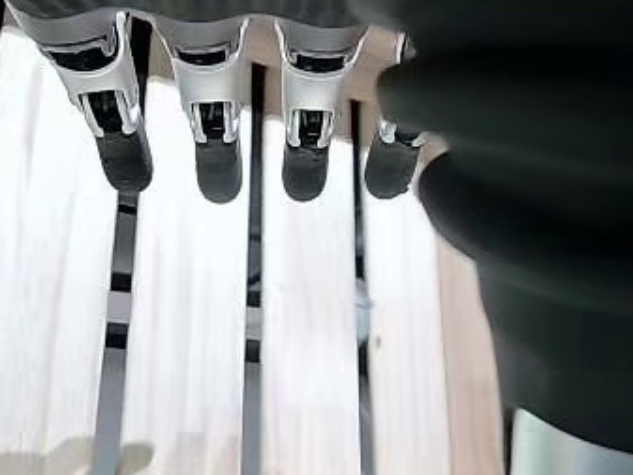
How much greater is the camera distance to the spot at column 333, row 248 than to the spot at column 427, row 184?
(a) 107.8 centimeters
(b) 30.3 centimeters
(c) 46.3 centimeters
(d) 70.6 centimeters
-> (b)
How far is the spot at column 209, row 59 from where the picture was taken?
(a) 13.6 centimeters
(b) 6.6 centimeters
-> (a)
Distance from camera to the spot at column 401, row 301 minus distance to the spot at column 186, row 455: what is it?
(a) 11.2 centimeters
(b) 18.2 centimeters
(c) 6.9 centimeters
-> (a)
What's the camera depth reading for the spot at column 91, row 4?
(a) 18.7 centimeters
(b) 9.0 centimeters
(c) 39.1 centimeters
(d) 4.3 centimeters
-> (b)
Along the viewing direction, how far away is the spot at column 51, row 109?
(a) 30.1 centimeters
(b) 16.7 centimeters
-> (a)
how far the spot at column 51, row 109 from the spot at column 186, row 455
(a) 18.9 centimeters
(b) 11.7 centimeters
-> (a)
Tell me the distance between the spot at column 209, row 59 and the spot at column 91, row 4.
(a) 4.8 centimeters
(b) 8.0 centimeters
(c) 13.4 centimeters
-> (a)
